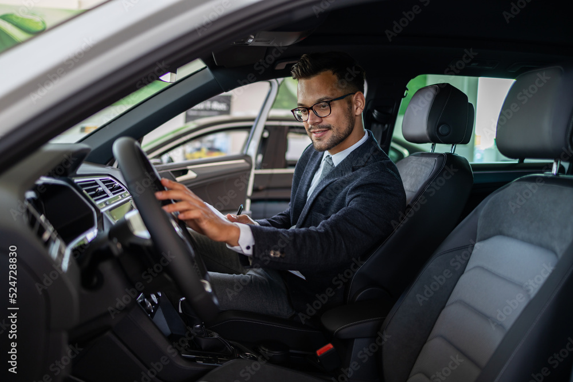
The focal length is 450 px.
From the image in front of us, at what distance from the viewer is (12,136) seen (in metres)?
0.61

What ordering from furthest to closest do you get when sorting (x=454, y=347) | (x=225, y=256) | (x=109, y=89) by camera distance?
(x=225, y=256) > (x=454, y=347) > (x=109, y=89)

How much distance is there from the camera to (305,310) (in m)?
1.63

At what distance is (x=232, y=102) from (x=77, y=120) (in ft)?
16.7

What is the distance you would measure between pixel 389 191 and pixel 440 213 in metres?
0.27

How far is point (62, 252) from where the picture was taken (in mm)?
771

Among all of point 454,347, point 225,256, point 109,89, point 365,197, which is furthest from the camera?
point 225,256

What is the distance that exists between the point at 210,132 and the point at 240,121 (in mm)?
416

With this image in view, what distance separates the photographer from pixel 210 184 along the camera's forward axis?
114 inches

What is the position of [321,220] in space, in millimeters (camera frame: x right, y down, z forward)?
(133, 110, 1699)

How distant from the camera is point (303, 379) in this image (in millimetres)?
1210

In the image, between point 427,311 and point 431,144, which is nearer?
point 427,311

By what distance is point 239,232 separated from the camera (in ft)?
3.64

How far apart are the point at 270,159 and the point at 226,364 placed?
337 cm

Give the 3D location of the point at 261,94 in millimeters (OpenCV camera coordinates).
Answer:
(-221, -858, 3984)

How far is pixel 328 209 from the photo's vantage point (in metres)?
1.70

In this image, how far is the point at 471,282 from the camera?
1310 mm

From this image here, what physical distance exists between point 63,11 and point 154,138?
0.89m

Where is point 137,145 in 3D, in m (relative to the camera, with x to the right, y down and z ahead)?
(-0.31, -0.09, 0.93)

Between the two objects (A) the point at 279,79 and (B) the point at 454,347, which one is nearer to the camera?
(B) the point at 454,347

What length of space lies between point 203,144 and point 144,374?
14.6 feet

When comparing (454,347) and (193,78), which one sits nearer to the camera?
(454,347)

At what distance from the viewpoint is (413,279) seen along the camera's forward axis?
1.40m
